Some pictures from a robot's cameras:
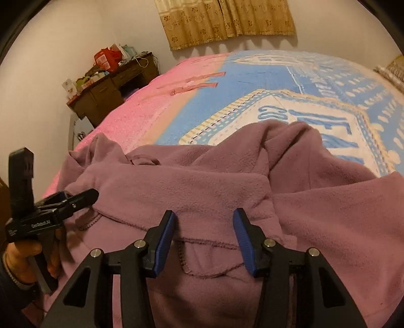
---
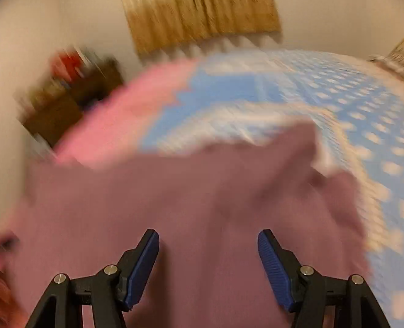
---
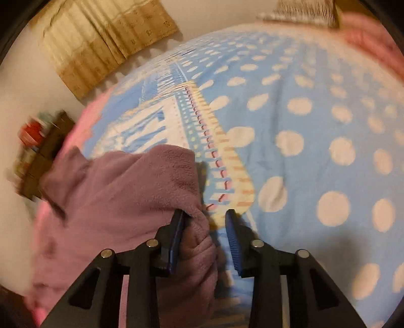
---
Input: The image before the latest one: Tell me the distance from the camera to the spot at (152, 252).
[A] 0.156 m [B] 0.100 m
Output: [B] 0.100 m
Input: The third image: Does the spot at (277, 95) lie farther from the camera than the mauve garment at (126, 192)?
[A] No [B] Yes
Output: [B] Yes
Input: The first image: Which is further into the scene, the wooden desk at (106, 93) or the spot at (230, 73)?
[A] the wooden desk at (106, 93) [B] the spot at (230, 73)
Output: [A] the wooden desk at (106, 93)
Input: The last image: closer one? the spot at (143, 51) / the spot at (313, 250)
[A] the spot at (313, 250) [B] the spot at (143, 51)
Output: [A] the spot at (313, 250)
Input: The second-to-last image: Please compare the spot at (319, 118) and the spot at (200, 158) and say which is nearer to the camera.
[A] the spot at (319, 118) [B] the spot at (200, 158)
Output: [B] the spot at (200, 158)
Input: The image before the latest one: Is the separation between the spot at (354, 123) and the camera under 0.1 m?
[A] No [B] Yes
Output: [A] No
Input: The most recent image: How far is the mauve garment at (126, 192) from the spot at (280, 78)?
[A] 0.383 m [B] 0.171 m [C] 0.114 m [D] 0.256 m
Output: [D] 0.256 m
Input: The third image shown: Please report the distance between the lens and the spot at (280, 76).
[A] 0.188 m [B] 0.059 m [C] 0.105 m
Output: [A] 0.188 m
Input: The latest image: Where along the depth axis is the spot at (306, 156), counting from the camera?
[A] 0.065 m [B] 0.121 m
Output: [B] 0.121 m
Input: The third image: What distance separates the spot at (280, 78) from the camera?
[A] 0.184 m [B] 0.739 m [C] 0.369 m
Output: [A] 0.184 m
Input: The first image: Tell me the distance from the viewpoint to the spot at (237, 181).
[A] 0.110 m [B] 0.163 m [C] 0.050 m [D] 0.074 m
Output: [A] 0.110 m
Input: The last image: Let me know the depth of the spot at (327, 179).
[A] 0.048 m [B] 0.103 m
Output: [B] 0.103 m
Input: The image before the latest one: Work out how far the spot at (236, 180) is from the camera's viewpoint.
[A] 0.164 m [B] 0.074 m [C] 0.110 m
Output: [A] 0.164 m
